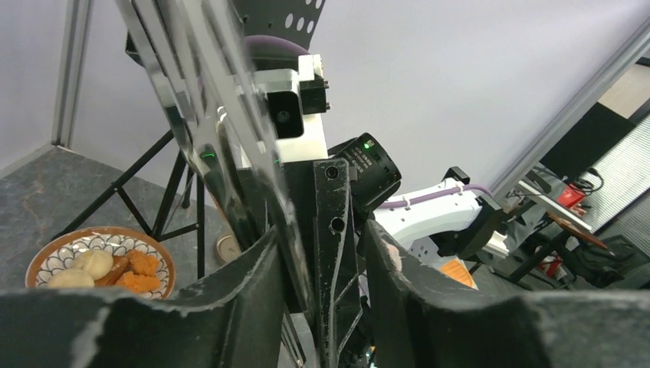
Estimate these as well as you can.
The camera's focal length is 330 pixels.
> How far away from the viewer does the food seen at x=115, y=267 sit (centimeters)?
56.7 cm or so.
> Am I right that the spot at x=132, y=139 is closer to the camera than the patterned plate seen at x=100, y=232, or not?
no
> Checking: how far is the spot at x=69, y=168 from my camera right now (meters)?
0.717 m.
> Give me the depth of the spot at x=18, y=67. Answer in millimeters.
Roughly 583 mm.
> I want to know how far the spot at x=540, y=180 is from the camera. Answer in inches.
Its depth is about 37.8 in.
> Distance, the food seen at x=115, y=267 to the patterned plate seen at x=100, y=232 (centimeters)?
Roughly 8.0 cm.
